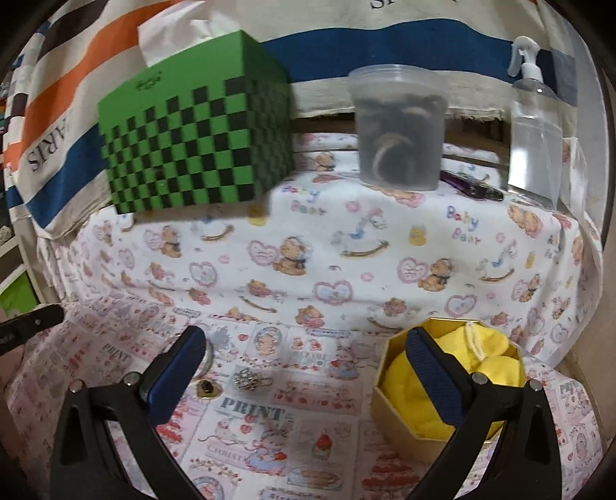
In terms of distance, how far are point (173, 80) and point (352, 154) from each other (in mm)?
206

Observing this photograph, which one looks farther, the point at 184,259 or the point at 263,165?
the point at 184,259

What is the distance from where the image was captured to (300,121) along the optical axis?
0.250 metres

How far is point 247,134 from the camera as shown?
139 mm

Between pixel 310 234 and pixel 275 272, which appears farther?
pixel 275 272

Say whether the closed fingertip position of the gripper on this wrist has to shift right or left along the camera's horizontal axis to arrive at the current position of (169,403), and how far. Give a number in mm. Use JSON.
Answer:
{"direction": "left", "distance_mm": 50}

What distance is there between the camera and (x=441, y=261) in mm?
179

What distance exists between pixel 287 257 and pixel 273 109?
135 millimetres

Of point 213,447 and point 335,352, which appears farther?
point 335,352

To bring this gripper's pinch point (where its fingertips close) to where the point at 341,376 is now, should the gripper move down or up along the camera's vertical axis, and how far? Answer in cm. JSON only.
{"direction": "down", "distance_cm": 6.5}

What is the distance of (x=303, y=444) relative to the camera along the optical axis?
0.424 feet

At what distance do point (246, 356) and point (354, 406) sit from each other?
11.1 cm

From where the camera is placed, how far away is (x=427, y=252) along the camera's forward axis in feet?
0.585

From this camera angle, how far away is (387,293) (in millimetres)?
205

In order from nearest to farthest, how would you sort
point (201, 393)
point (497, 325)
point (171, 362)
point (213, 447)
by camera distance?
point (171, 362), point (213, 447), point (201, 393), point (497, 325)

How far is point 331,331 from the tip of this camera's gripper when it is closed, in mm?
112

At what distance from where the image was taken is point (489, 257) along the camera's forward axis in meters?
0.159

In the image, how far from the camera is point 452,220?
0.513 ft

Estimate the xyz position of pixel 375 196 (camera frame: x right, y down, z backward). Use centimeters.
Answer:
(5.2, -4.7, -16.8)

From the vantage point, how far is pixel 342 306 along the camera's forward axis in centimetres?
22.0

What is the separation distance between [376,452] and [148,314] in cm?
29.6

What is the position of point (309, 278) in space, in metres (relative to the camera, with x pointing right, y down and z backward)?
(0.003, 0.017, -0.211)

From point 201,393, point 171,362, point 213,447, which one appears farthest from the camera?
point 201,393

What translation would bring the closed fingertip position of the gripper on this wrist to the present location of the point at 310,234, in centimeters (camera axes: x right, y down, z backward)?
(0.2, -5.7, -6.2)

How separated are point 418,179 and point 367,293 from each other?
11.1 centimetres

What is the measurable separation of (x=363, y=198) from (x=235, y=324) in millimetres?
186

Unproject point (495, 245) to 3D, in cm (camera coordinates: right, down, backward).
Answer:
(16.1, -1.1, -15.3)
